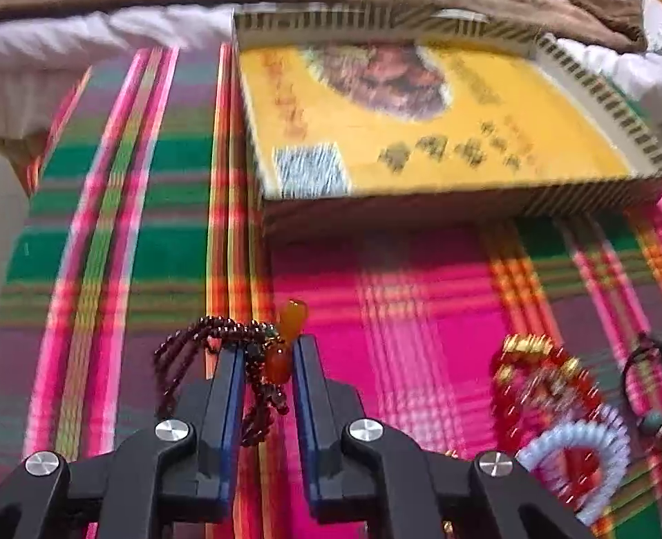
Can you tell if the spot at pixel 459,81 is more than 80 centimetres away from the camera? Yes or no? No
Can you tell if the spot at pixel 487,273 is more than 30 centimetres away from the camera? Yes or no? No
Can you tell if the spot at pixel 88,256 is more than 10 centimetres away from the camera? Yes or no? Yes
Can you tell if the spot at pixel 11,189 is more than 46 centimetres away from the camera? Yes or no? Yes
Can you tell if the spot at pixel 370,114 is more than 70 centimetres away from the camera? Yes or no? No
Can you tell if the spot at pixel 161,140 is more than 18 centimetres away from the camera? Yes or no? Yes
